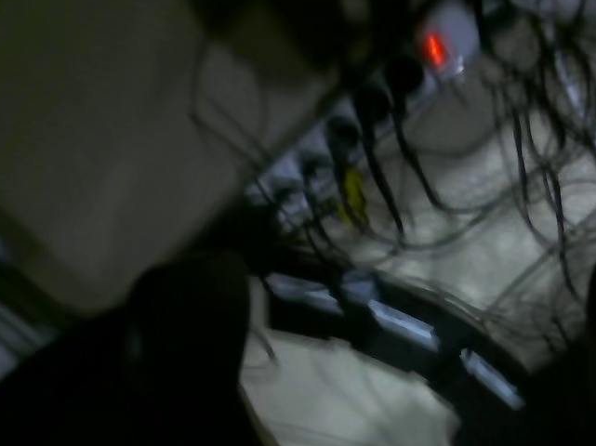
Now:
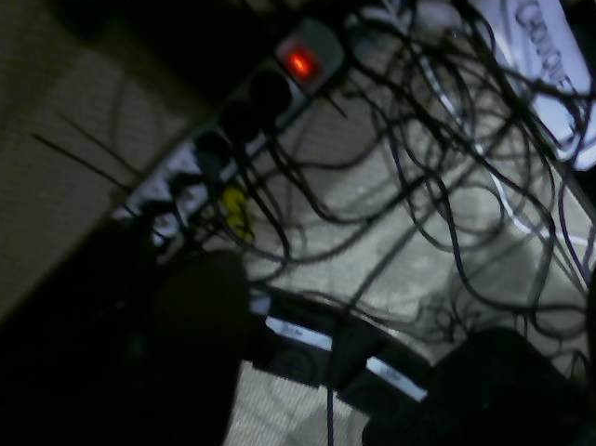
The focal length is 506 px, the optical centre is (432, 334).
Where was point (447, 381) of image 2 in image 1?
[544, 391]
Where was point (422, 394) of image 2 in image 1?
[519, 402]
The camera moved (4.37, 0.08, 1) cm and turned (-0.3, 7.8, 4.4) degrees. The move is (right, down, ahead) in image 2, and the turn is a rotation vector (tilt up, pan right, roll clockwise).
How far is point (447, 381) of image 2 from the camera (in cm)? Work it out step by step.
Match in image 1: (544, 391)
Lens distortion: small
With the camera's turn undone = (544, 391) rotated by (0.3, -7.8, -4.4) degrees = (477, 381)
Parallax in x = 477 - 447 = 30 px
Pixels from centre = 477 - 432 = 45 px
Depth = (focal length * move right - pixels from centre * move ahead) / parallax = (506 * 4.37 - 45 * 1) / 30 = (2211.22 - 45) / 30 = 2166.22 / 30 = 72.2 cm
